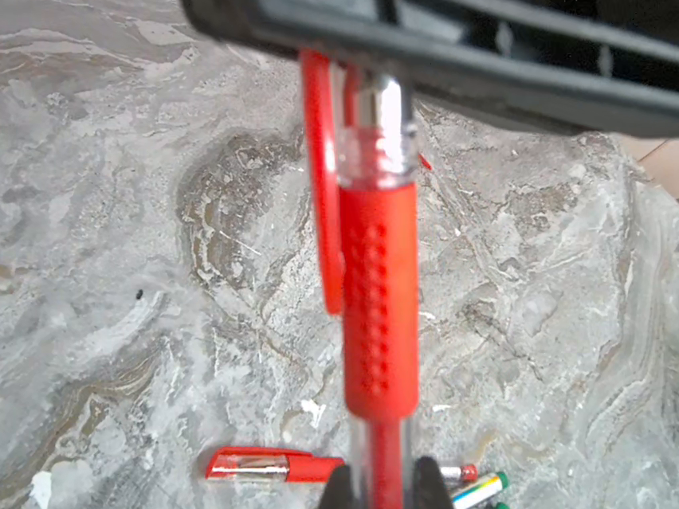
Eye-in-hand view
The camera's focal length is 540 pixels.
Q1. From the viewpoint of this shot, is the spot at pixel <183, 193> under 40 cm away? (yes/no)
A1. yes

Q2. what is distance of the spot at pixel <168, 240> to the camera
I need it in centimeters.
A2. Looks like 28.8 cm.

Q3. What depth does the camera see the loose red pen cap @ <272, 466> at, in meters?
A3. Maybe 0.260 m.

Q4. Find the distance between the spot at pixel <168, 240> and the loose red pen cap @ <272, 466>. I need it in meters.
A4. Best guess: 0.115 m.

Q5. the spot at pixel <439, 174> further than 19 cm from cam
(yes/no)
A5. yes

